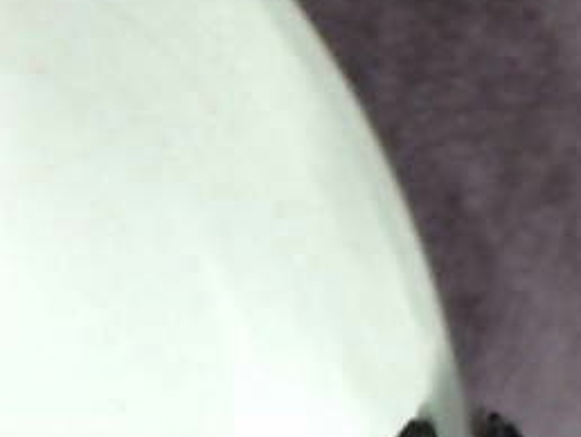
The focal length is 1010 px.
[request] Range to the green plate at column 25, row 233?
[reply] It's 6.7 inches away.
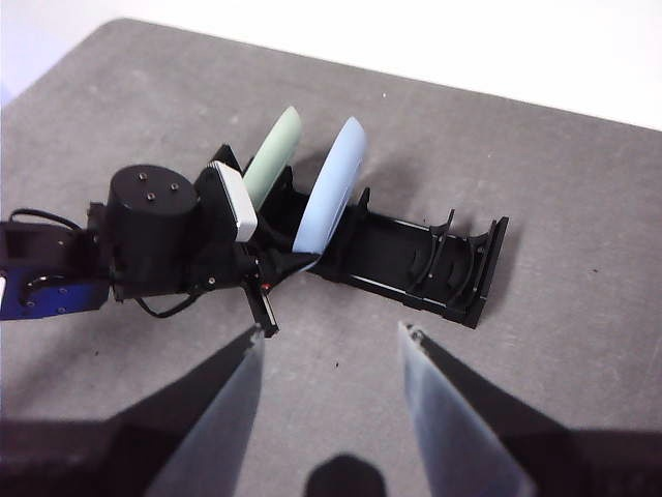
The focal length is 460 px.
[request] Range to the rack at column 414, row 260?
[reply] It's 24.2 inches away.
